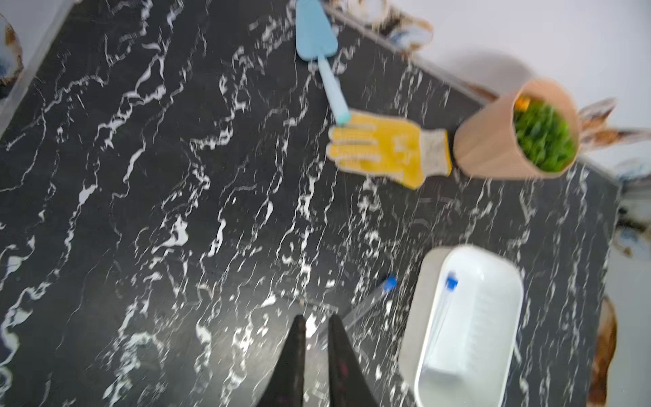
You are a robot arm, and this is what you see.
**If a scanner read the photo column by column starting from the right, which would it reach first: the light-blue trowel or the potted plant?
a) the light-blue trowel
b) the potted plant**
b

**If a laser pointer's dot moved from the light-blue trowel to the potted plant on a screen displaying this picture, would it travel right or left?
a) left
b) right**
b

